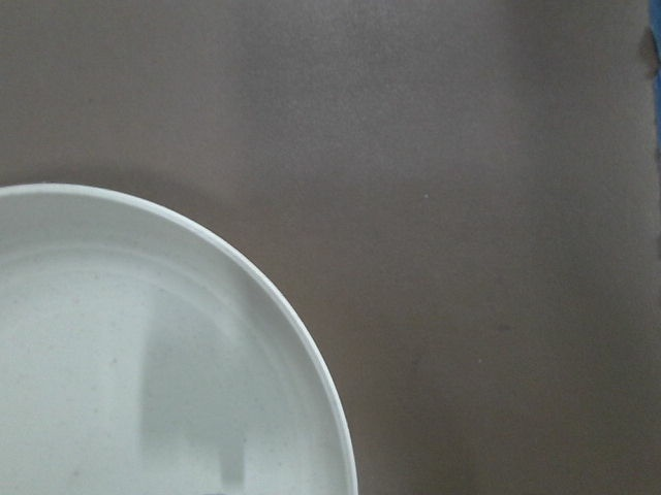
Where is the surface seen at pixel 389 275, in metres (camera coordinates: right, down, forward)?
(0.021, 0.011, 0.176)

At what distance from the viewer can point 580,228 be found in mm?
174

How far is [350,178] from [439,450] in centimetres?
10.4

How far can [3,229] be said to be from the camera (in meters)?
0.168

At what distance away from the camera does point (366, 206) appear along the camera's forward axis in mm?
178

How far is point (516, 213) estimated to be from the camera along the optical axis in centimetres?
17.5

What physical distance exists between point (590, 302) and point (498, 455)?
64 mm

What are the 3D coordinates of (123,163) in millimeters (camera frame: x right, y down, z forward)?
(-80, -32, 184)

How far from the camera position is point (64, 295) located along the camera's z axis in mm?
176

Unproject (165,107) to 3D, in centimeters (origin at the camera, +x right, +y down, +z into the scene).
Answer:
(-6.4, -5.3, 18.4)

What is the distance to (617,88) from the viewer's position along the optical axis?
176 millimetres

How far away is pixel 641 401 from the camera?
169mm

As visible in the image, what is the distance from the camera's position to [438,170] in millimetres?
178

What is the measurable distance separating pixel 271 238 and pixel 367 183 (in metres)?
0.042

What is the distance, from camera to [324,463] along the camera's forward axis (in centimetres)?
16.0

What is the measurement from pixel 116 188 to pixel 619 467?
210 mm

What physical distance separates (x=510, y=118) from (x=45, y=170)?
7.03 inches

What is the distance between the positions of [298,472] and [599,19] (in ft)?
0.651
